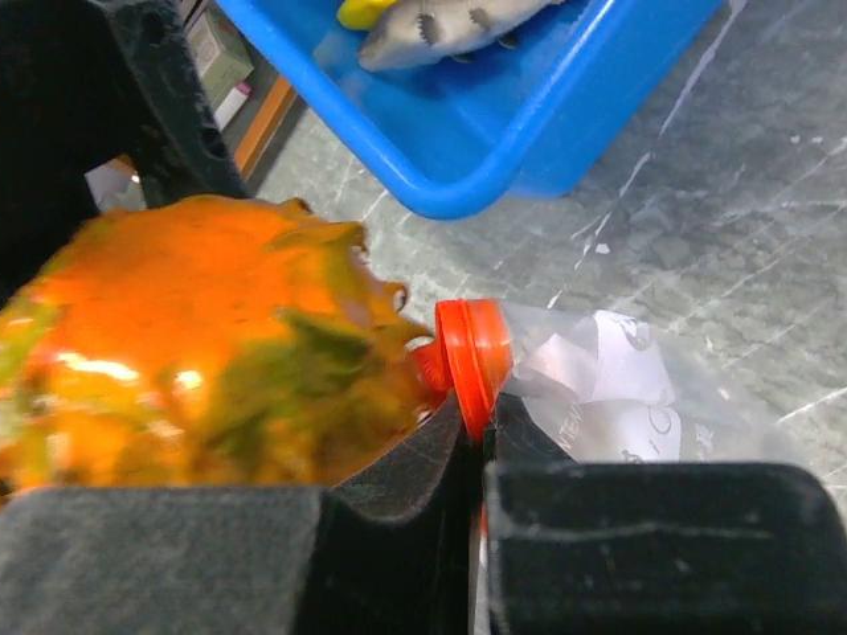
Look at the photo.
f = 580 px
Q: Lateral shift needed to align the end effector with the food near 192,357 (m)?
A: Should be 0.050 m left.
